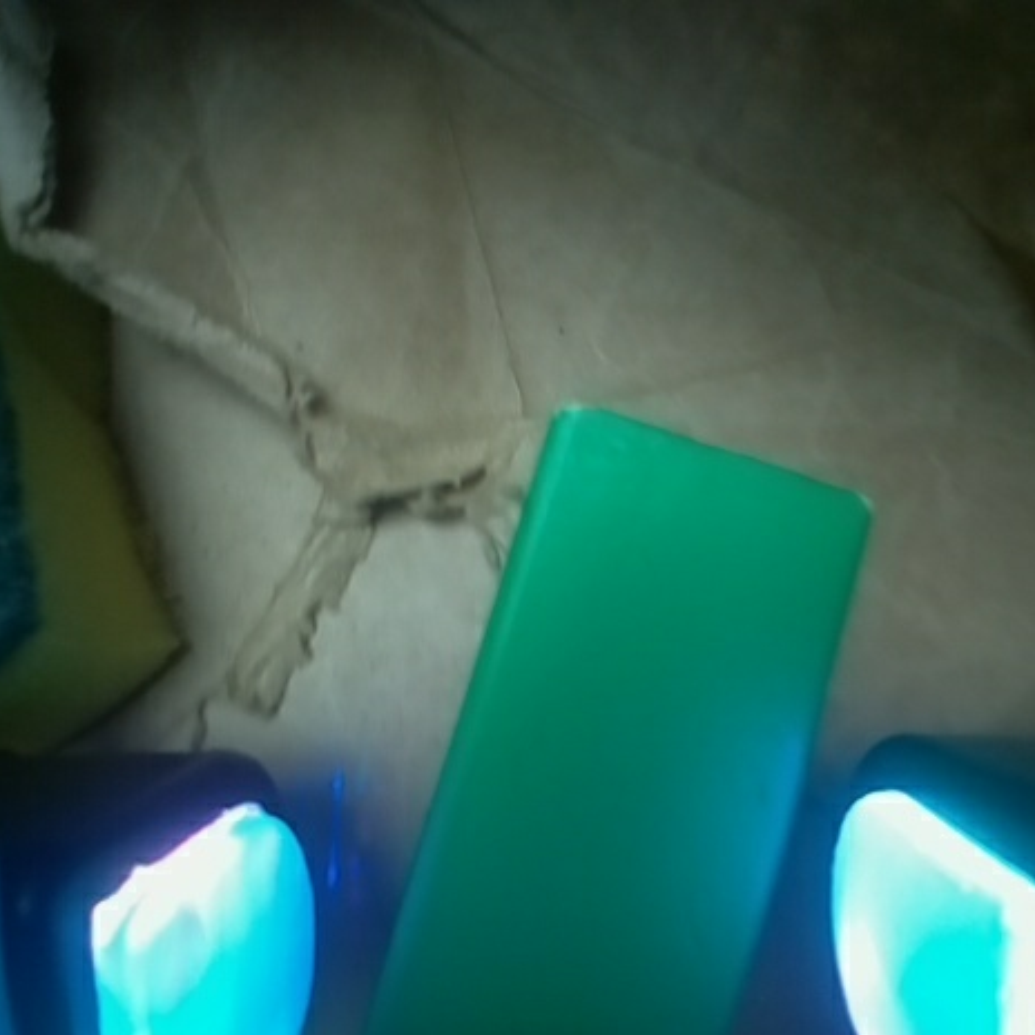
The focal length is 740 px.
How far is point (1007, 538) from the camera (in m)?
0.080
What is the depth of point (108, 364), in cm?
7.8
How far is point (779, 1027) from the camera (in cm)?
7.0
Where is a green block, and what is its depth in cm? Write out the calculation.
Pixel: (589, 893)
Edges: (459, 732), (788, 830)
Size in pixels = sqrt((788 - 459)**2 + (830 - 732)**2) = 343 px
Physical size ~ 2.8 cm
Depth = focal length * physical size / size in pixels = 740 * 2.8 / 343 = 6.0 cm
